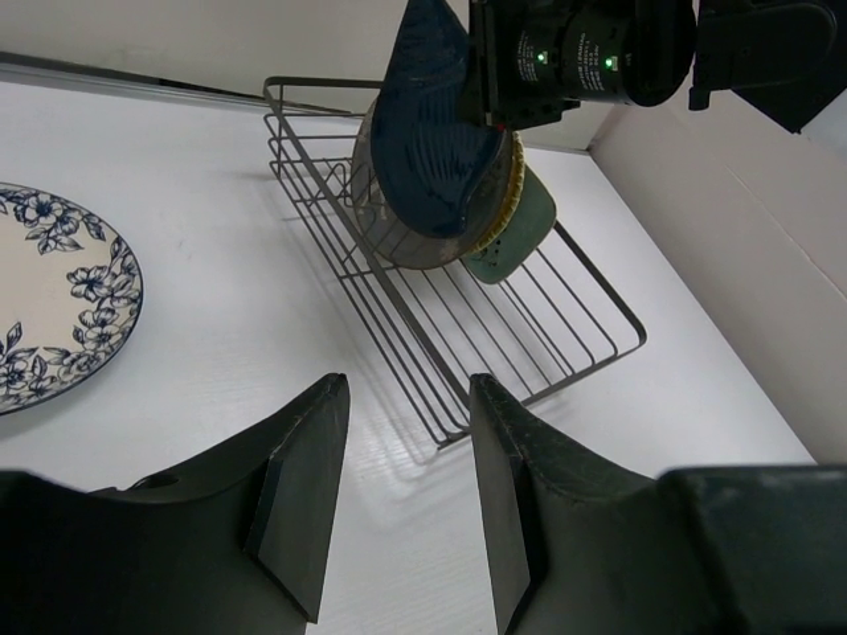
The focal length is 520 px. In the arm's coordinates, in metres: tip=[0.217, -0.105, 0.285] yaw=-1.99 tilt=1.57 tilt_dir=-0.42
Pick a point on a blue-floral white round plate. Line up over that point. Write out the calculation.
Blue-floral white round plate: pixel (72, 290)
Spot straight below the gripper: (256, 589)
Offset right in the picture ~ -0.187 m
Offset up in the picture ~ 0.199 m
Picture right, in the arm's axes = (cos(yaw), sin(yaw)) = (cos(-1.99), sin(-1.99)) = (-0.407, -0.913)
Picture up, in the arm's axes = (-sin(yaw), cos(yaw)) = (0.913, -0.407)
Move = offset right * picture right + offset up * picture up = -0.187 * (-0.407, -0.913) + 0.199 * (0.913, -0.407) = (0.258, 0.090) m
Goal = tip + move = (0.217, -0.105) + (0.258, 0.090) = (0.475, -0.015) m
Distance to move = sqrt(0.258**2 + 0.090**2) = 0.273 m
Lined up to begin with (within 0.02 m)? 0.273 >= 0.02, so no
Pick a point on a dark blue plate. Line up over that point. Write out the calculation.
Dark blue plate: pixel (433, 158)
Spot straight below the gripper: (256, 589)
Offset right in the picture ~ 0.064 m
Offset up in the picture ~ 0.319 m
Picture right, in the arm's axes = (cos(yaw), sin(yaw)) = (cos(-1.99), sin(-1.99)) = (-0.407, -0.913)
Picture up, in the arm's axes = (-sin(yaw), cos(yaw)) = (0.913, -0.407)
Move = offset right * picture right + offset up * picture up = 0.064 * (-0.407, -0.913) + 0.319 * (0.913, -0.407) = (0.265, -0.188) m
Goal = tip + move = (0.217, -0.105) + (0.265, -0.188) = (0.482, -0.293) m
Distance to move = sqrt(0.265**2 + (-0.188)**2) = 0.325 m
Lined up to begin with (within 0.02 m)? 0.325 >= 0.02, so no
